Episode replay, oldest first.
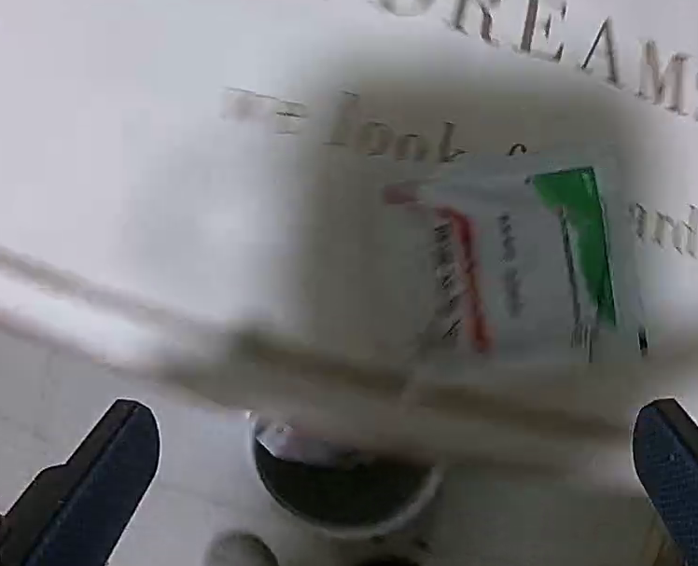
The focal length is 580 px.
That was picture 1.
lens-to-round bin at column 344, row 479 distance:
31.2 in
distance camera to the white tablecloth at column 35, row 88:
7.0 in
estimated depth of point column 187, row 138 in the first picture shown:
7.0 in
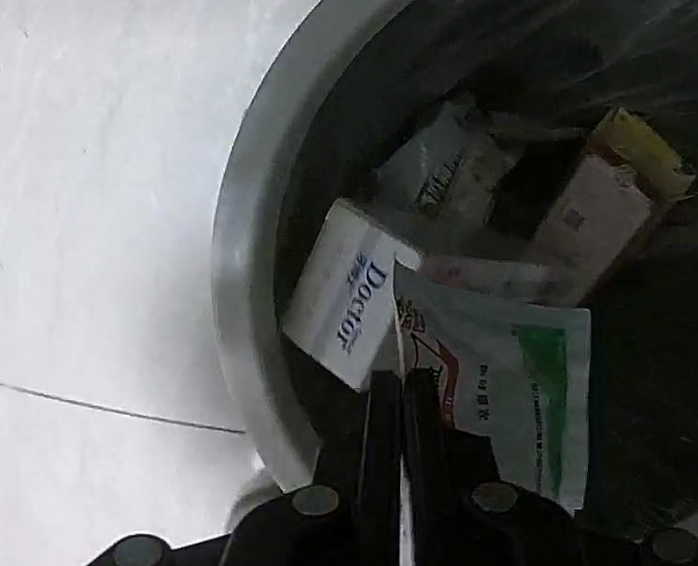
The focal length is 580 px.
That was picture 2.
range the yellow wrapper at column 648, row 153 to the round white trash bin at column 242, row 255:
8.0 in
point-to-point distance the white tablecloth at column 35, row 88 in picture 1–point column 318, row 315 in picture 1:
5.2 in
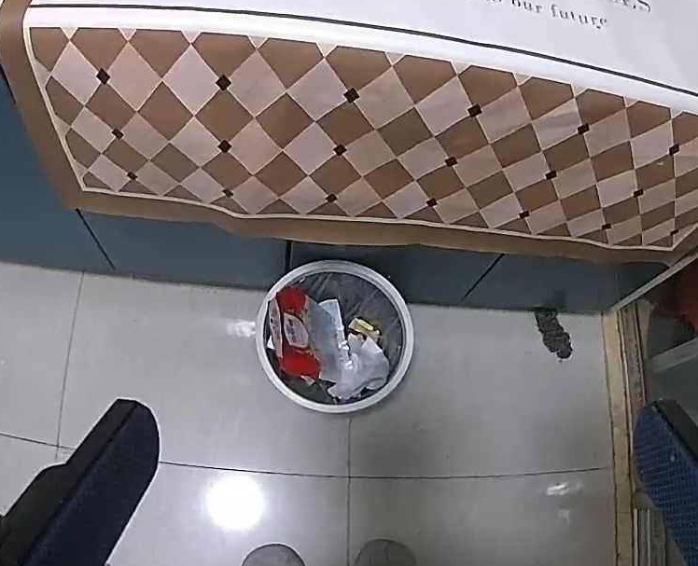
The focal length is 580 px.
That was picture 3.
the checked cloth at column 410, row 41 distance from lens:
17.9 in
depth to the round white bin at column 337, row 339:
38.1 in
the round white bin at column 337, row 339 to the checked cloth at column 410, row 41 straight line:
23.6 in
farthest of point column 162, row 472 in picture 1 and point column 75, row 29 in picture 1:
Point column 162, row 472 in picture 1
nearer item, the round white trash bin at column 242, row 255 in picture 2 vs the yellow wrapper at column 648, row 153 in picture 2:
The round white trash bin
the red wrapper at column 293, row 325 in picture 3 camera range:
34.7 in
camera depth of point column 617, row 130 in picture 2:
9.8 in
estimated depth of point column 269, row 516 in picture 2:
3.1 in
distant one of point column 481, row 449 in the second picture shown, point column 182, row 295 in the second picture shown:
Point column 182, row 295 in the second picture shown
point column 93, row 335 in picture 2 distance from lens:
17.1 in
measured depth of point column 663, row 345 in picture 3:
44.2 in
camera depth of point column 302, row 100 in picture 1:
7.1 in
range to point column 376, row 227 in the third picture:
27.5 in
